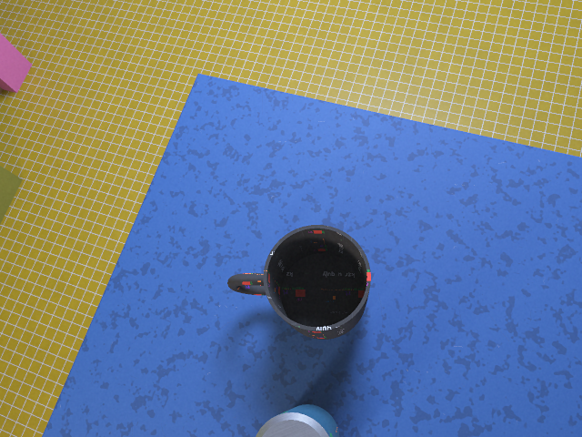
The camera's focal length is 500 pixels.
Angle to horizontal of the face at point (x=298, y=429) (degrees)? 0
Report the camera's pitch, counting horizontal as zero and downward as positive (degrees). 71
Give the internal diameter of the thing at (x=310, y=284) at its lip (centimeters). 7.8
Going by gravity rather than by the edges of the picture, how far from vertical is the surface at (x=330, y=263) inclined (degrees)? 90
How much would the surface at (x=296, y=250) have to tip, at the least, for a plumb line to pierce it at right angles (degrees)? 90
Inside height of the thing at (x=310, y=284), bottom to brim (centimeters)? 8.1
